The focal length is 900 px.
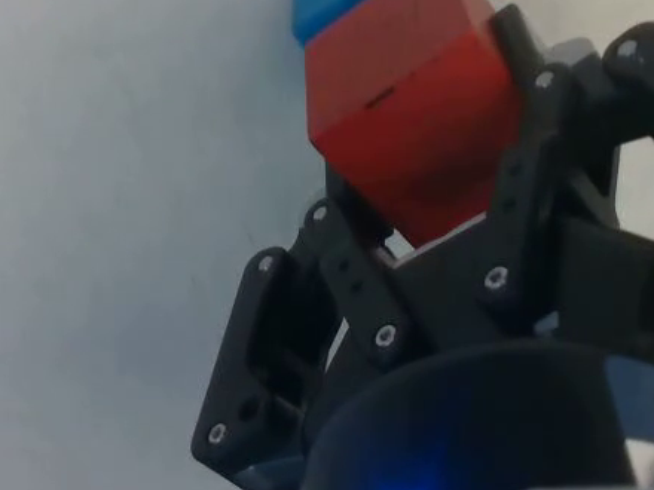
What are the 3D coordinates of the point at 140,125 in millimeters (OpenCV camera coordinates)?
(-74, -47, 358)

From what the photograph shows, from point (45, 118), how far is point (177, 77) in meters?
0.057

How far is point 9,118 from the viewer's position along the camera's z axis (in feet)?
1.171

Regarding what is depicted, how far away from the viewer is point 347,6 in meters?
0.259

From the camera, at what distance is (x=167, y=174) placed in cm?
37.2

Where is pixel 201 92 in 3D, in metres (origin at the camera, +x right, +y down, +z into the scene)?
(-0.048, -0.059, 0.348)

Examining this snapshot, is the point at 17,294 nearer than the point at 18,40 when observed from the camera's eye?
No

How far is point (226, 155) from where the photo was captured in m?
0.366

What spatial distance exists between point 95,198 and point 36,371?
0.116m

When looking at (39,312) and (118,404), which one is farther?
(118,404)

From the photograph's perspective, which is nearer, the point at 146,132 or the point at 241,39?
the point at 241,39

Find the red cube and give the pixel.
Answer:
(412,100)

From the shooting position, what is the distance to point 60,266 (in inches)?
15.95

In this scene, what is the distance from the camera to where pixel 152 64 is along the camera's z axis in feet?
1.118

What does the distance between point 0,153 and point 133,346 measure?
0.116 m

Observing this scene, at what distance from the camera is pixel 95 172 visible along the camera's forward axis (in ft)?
1.224

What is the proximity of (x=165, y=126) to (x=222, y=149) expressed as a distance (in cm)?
2.4

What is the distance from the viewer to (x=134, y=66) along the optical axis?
1.120 feet
